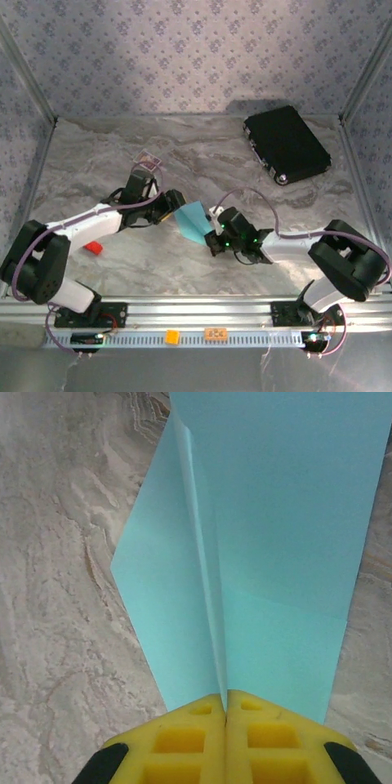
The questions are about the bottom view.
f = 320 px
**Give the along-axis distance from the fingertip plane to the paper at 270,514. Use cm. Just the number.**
5.3

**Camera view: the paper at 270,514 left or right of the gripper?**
right

